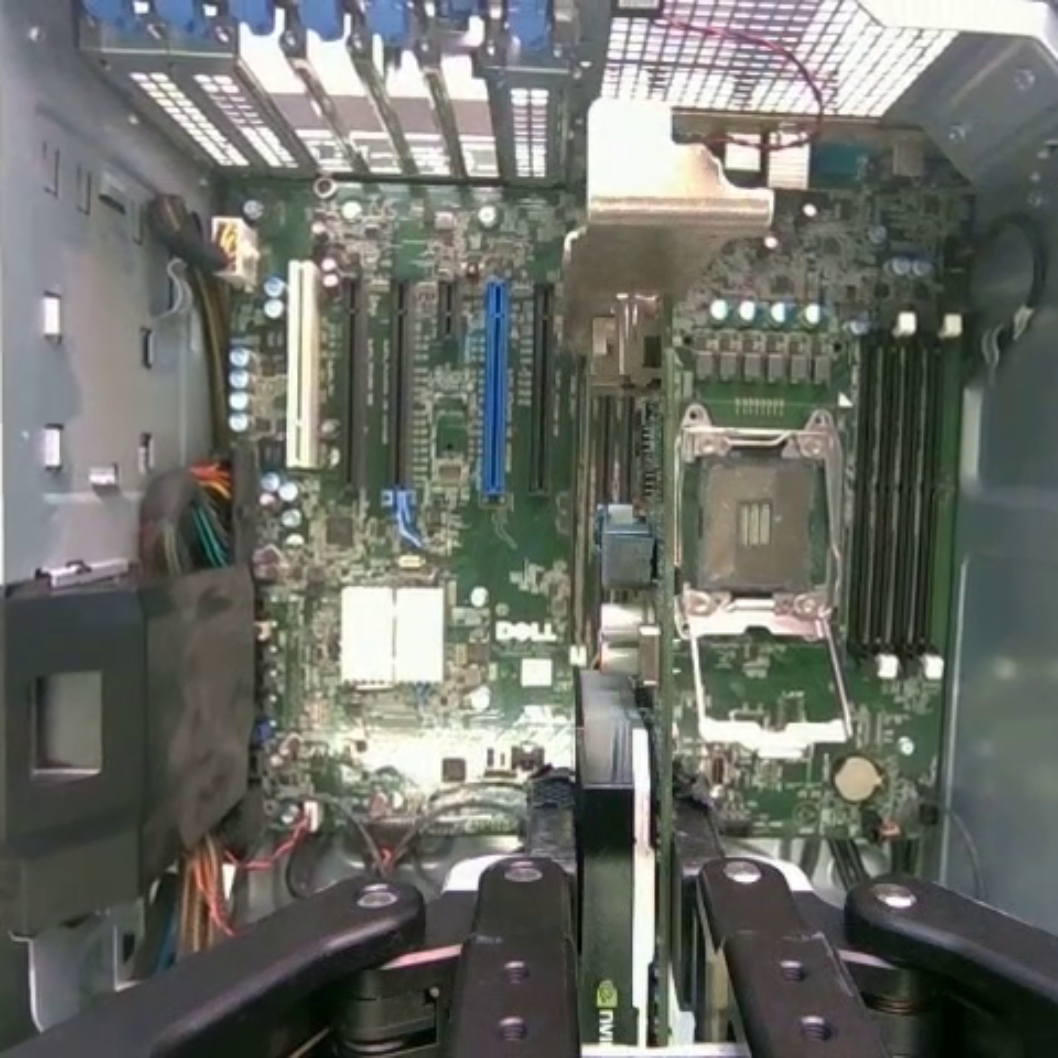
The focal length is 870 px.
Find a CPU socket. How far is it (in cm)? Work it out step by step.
Position in the image: (759, 494)
Edge pixels: (754, 627), (762, 429)
Size in pixels = sqrt((762 - 754)^2 + (627 - 429)^2) = 198 px
True size ≈ 8.7 cm
Distance from the camera = focal length * true size / size in pixels = 870 * 8.7 / 198 = 38.2 cm
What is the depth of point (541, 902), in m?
0.098
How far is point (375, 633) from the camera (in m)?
0.376
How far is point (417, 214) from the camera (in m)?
0.371
